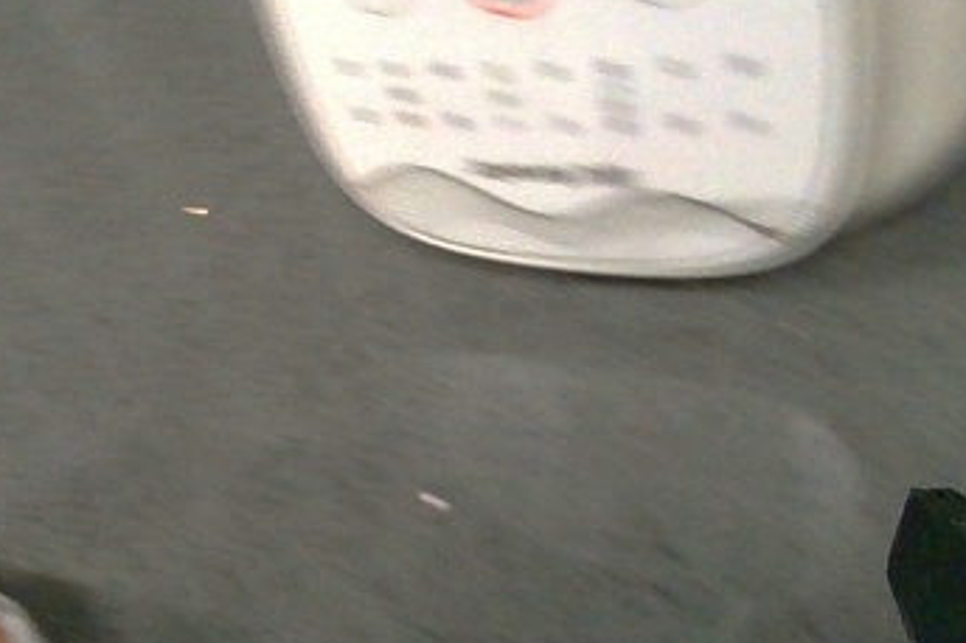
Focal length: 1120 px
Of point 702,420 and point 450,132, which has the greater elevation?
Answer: point 450,132
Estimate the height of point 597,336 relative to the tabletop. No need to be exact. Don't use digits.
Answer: zero inches
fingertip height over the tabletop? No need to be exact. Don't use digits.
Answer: six inches
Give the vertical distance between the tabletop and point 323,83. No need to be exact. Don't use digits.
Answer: three inches
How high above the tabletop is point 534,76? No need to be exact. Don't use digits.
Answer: three inches
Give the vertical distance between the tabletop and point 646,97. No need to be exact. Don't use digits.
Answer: three inches
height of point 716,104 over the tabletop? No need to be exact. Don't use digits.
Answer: three inches
